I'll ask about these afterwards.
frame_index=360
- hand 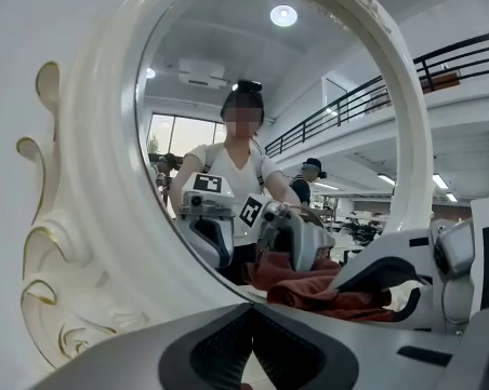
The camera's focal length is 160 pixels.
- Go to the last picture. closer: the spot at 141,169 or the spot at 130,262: spot at 130,262
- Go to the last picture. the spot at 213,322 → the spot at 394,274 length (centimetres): 14.8
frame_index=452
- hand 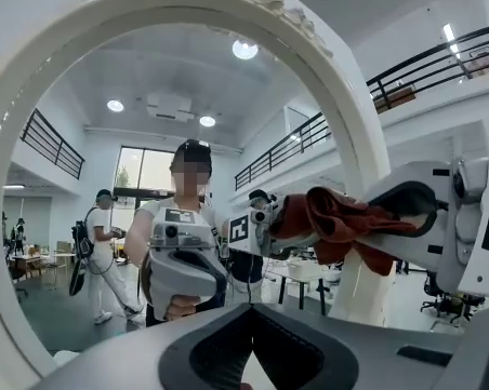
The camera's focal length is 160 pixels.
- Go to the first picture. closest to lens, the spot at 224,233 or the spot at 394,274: spot at 394,274
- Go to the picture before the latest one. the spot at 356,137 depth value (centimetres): 262.0
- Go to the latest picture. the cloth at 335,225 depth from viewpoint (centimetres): 12.6
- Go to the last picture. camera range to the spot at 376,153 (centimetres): 22.1
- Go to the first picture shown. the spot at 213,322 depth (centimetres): 6.8
